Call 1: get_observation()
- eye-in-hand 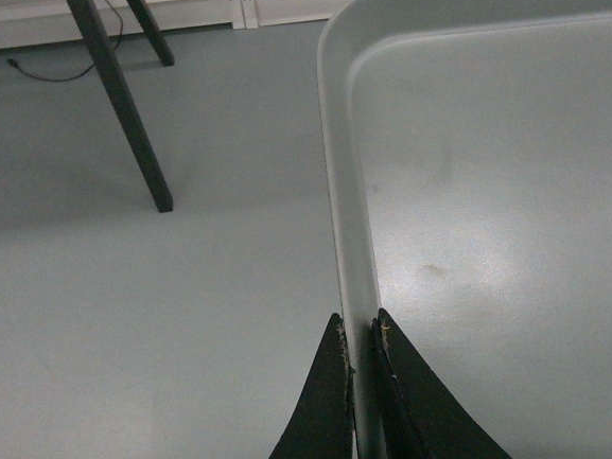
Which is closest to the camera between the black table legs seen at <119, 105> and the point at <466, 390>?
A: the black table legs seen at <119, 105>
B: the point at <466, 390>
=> B
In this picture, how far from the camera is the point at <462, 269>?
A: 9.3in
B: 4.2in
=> B
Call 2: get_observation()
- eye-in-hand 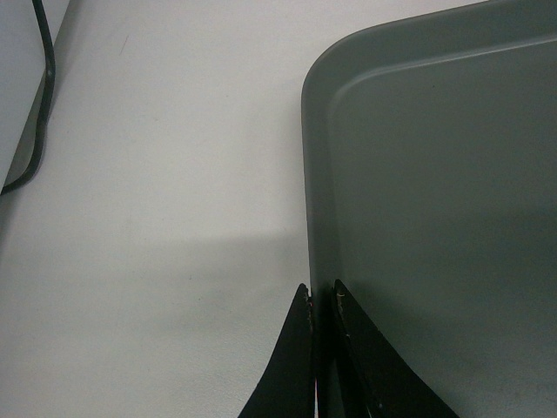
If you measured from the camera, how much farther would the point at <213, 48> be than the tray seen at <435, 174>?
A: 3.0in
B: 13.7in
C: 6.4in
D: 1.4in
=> A
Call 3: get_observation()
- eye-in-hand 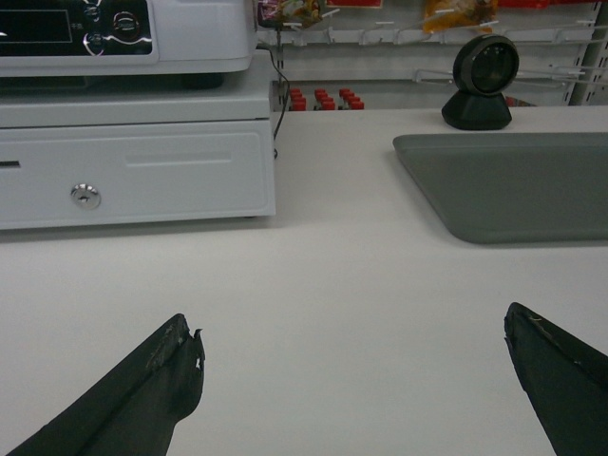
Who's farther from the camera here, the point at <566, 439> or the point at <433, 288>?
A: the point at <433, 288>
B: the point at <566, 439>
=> A
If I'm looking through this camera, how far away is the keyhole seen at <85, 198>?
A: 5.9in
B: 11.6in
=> B
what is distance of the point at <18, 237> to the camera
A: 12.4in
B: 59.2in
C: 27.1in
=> A
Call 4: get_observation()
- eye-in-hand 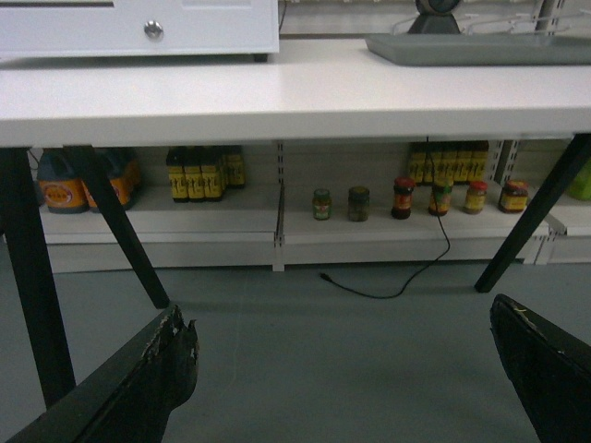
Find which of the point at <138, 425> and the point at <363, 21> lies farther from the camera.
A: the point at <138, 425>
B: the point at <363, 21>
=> B
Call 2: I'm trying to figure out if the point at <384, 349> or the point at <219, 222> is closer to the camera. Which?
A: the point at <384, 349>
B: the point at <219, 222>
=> A
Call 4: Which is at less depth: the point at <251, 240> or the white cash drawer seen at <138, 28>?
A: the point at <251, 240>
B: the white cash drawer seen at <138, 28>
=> B
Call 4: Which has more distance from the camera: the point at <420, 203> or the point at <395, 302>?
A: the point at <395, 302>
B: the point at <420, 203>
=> B
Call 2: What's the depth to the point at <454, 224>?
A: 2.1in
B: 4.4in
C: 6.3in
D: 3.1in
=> B
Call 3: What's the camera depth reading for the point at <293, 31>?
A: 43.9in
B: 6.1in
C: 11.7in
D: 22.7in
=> A
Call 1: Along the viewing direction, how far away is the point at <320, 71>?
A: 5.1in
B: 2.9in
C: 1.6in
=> A
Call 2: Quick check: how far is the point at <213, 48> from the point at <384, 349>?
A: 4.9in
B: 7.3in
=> B
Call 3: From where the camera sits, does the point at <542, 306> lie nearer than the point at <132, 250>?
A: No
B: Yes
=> B
